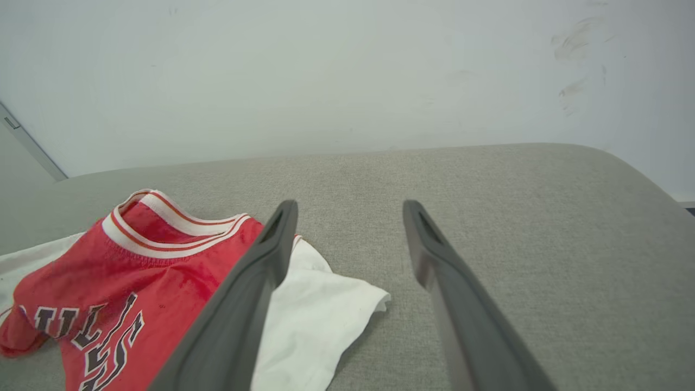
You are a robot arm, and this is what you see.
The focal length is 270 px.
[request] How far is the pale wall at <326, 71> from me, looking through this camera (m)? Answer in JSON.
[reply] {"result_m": 0.533}
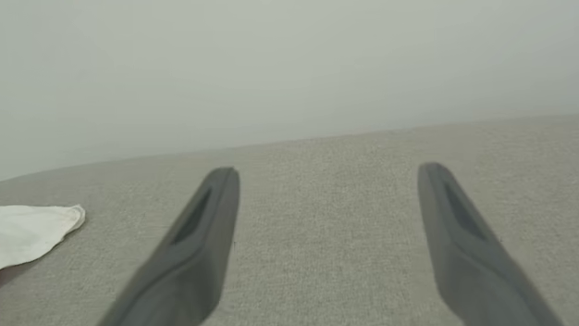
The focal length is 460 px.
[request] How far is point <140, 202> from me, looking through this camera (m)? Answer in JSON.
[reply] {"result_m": 0.406}
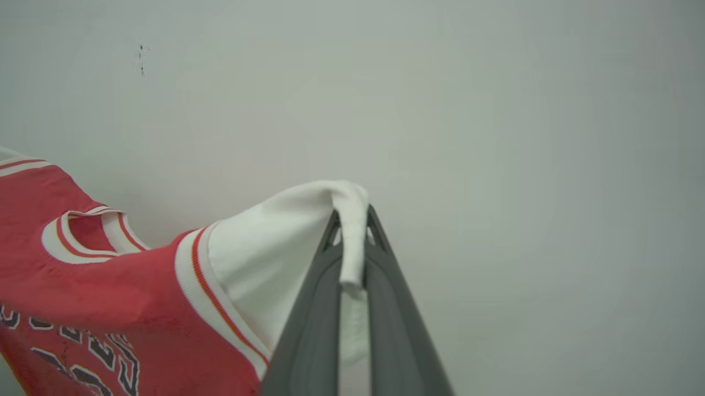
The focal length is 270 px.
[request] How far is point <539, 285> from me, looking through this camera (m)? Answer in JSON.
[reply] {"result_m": 0.324}
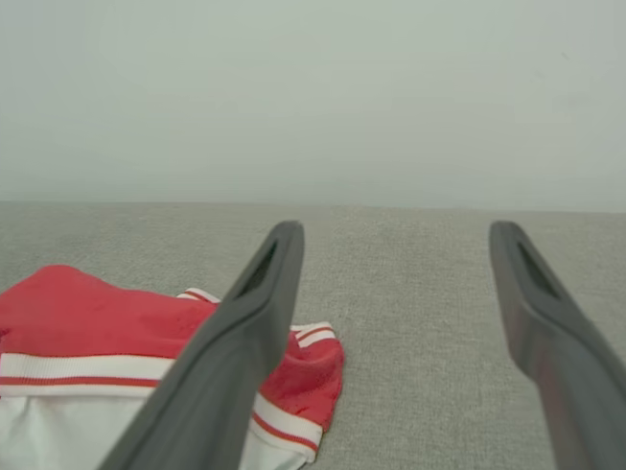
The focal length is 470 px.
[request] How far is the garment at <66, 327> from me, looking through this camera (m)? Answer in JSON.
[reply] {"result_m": 0.249}
